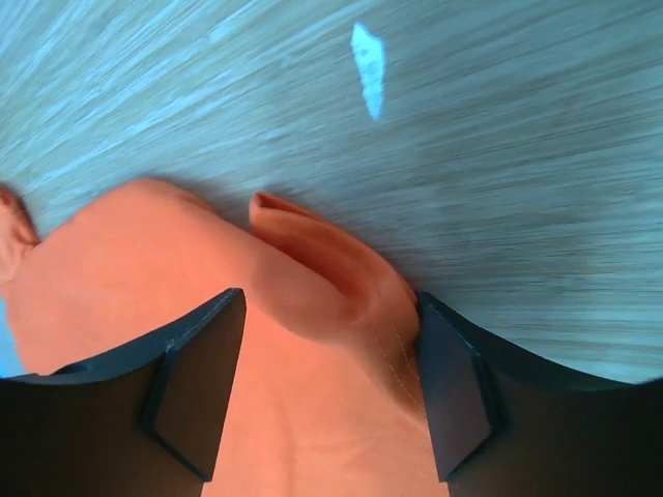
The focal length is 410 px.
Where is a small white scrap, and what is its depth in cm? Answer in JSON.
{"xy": [367, 46], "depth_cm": 12.9}
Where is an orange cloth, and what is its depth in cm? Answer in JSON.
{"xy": [325, 421], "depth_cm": 20.3}
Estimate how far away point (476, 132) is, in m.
0.121
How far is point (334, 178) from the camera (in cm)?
15.5
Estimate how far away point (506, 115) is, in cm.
11.5
